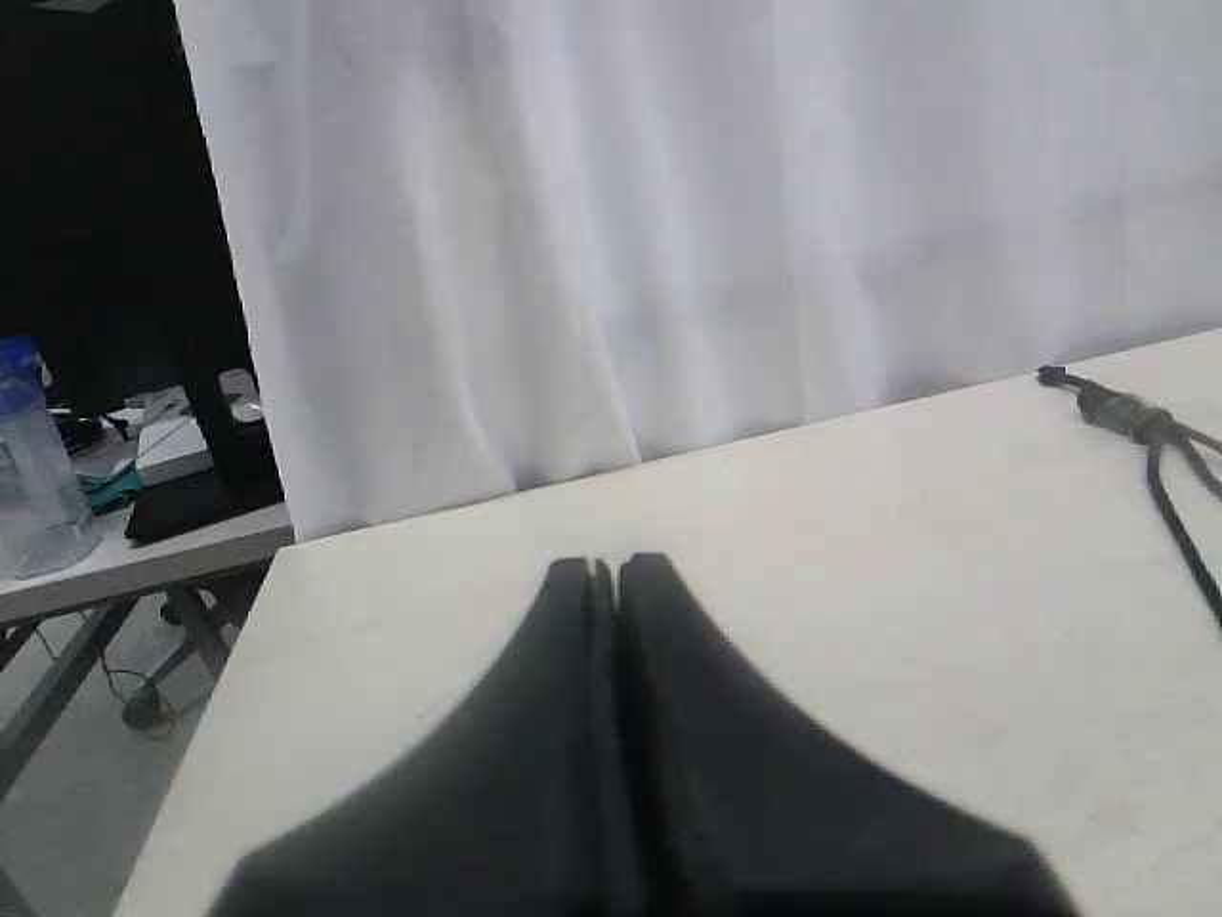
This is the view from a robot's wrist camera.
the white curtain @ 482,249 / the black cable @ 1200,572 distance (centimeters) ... 45.7
